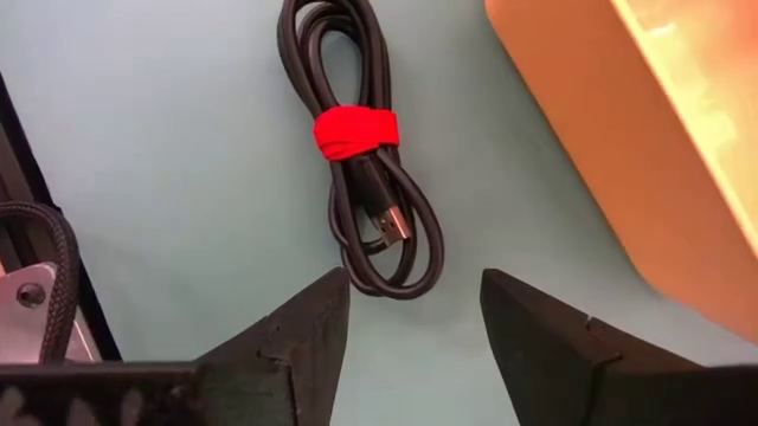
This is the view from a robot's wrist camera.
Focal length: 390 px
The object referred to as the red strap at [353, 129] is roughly 3.1 cm long.
